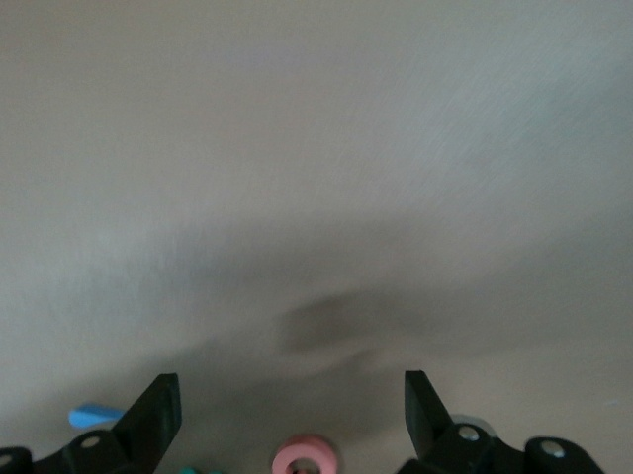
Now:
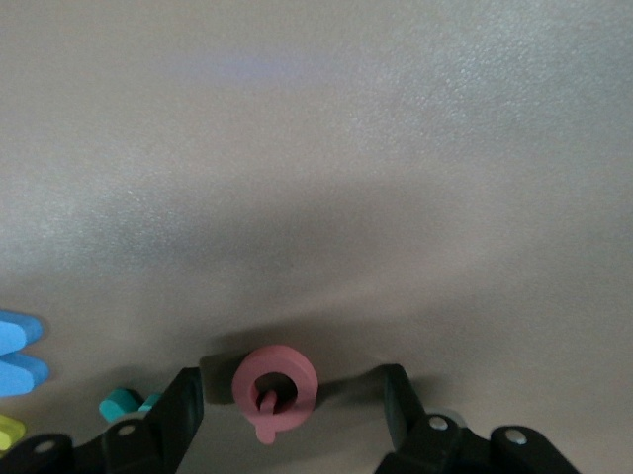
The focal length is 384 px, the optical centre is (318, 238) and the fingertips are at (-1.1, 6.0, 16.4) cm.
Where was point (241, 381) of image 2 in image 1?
[278, 465]
